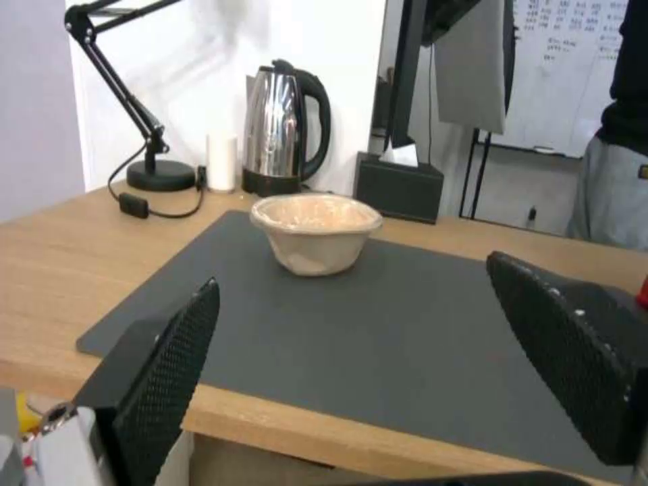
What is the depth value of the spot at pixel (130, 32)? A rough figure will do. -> Roughly 0.87 metres from the viewpoint.
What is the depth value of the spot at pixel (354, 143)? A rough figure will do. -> Roughly 0.88 metres from the viewpoint.
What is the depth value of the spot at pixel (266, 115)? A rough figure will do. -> Roughly 0.74 metres from the viewpoint.
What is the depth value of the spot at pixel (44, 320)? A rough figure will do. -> Roughly 0.31 metres from the viewpoint.
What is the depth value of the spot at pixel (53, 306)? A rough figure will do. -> Roughly 0.33 metres from the viewpoint.
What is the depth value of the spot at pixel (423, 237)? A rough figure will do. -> Roughly 0.70 metres from the viewpoint.
